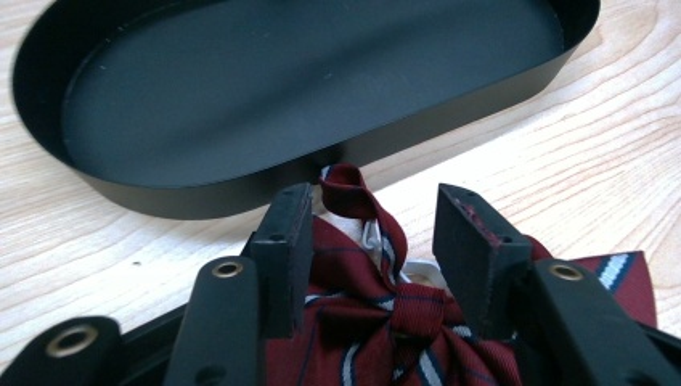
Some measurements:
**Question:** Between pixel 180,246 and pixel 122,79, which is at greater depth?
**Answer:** pixel 122,79

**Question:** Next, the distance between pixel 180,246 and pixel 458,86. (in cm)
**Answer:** about 16.1 cm

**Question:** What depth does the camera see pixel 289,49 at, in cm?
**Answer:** about 19.9 cm

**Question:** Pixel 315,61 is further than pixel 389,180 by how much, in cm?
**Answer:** about 3.1 cm

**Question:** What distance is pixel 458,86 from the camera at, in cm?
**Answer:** about 19.1 cm

